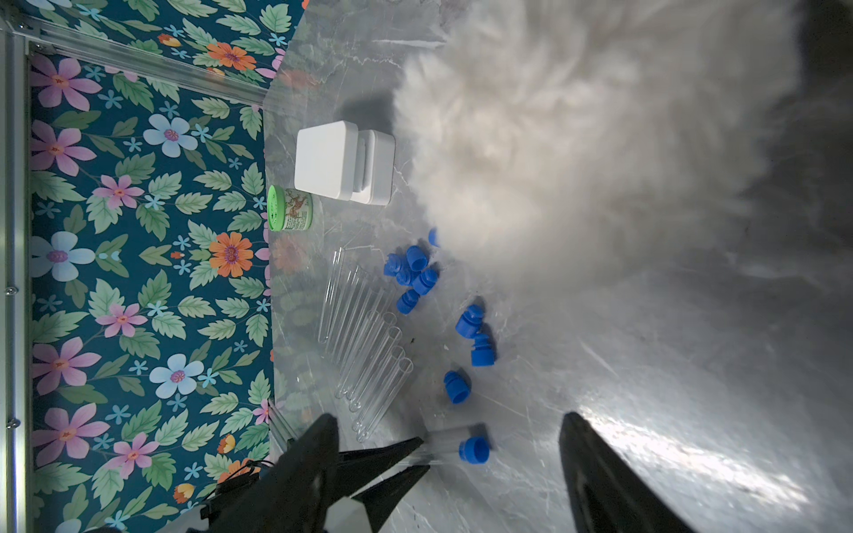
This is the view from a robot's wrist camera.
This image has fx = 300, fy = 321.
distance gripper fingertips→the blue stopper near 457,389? 0.135 m
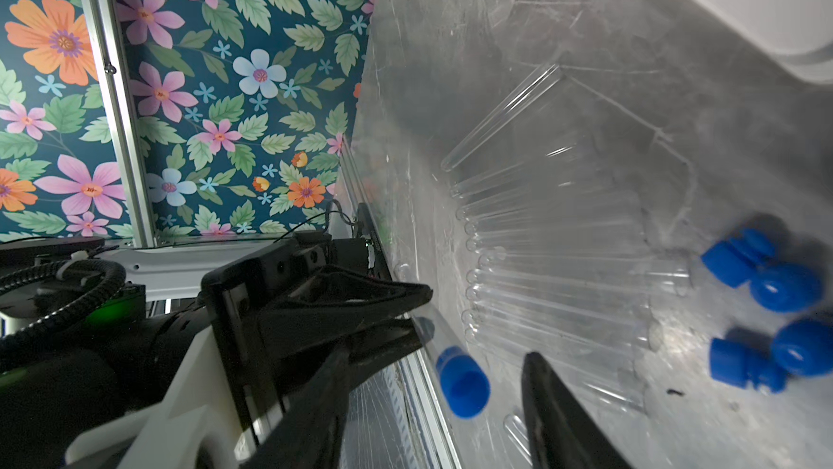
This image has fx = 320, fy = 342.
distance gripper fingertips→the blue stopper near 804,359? 0.124 m
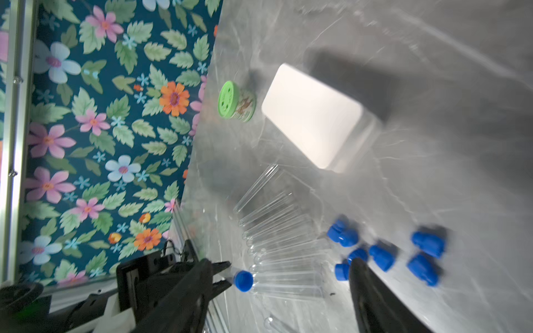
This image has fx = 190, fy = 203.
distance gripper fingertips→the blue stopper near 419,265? 0.131 m
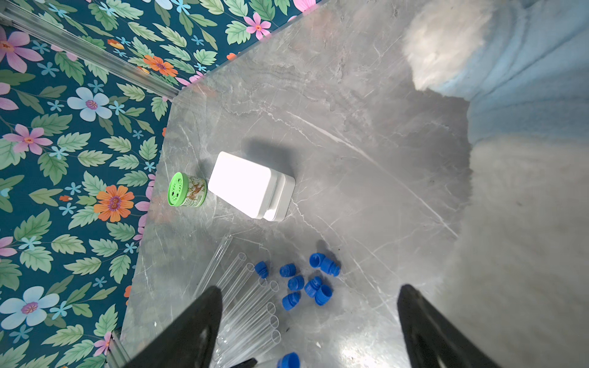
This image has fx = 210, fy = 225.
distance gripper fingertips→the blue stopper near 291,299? 0.190 m
